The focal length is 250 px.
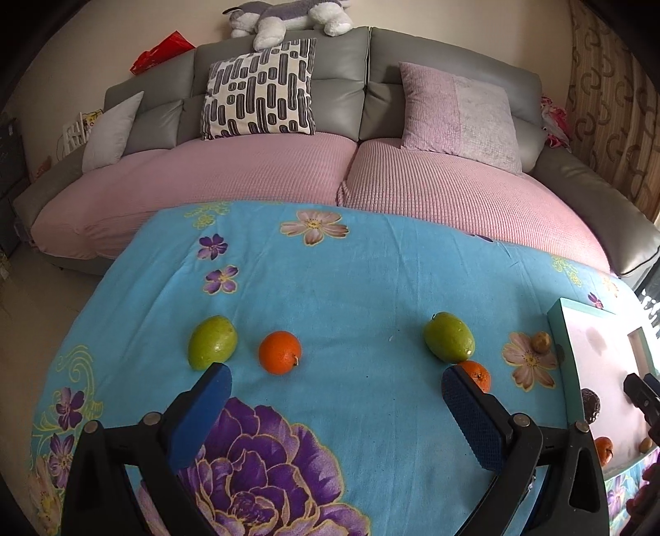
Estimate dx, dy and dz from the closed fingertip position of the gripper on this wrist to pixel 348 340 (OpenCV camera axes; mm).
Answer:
(13, 10, 93)

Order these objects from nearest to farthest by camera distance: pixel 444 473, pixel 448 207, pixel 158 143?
pixel 444 473, pixel 448 207, pixel 158 143

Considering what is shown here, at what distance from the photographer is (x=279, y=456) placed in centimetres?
15.0

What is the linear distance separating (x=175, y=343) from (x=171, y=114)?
1153mm

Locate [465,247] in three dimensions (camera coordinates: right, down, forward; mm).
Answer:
(184, -62, 319)

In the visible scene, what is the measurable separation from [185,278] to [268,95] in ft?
2.20

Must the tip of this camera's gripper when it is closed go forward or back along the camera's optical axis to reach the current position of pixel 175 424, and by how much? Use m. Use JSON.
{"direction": "back", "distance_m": 0.070}

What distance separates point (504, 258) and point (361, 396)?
291mm

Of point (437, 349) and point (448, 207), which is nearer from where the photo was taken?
point (437, 349)

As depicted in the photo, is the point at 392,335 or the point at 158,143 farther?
the point at 158,143

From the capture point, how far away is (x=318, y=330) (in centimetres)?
22.9

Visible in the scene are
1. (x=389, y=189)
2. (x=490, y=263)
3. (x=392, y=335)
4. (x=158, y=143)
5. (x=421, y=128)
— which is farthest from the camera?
(x=158, y=143)

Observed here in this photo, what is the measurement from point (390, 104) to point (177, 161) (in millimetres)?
711

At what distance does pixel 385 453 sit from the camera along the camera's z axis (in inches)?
6.14

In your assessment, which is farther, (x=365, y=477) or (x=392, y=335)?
(x=392, y=335)

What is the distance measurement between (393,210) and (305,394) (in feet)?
1.08

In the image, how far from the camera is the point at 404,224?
1.129 ft

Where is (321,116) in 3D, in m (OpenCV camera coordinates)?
(-0.044, -0.599, 0.717)

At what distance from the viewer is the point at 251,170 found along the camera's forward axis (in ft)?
1.54

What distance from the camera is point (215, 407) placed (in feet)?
0.29

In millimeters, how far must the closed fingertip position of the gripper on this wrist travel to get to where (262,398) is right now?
92

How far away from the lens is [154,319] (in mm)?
217

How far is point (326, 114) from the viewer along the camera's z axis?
71.7 cm

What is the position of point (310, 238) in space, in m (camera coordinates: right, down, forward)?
(-0.030, -0.065, 0.314)

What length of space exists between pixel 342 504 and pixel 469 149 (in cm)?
80.4

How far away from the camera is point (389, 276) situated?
0.906ft

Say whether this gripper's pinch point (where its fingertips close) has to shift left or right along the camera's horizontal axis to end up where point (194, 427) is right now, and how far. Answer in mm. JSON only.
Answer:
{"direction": "left", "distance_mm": 49}
